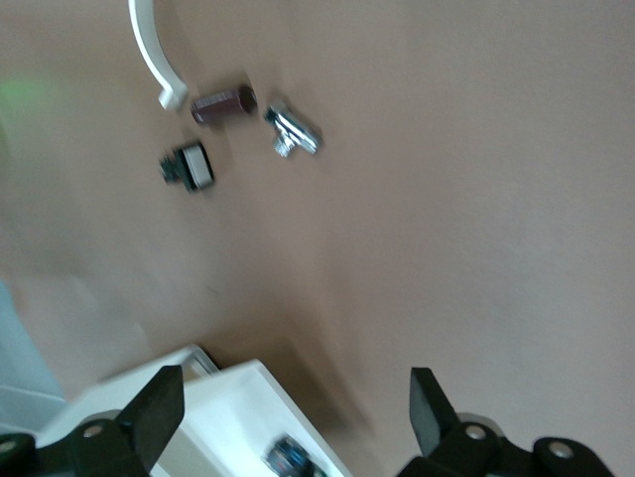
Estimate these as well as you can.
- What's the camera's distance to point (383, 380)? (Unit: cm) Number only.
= 48.8
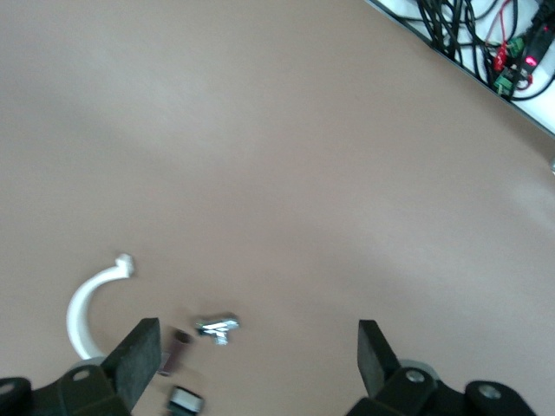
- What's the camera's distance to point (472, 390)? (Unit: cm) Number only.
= 9.8
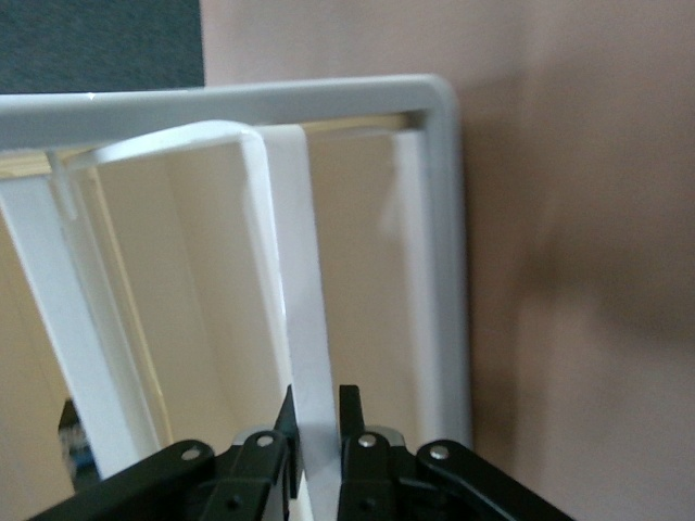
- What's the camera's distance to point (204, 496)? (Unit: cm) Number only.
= 10.6
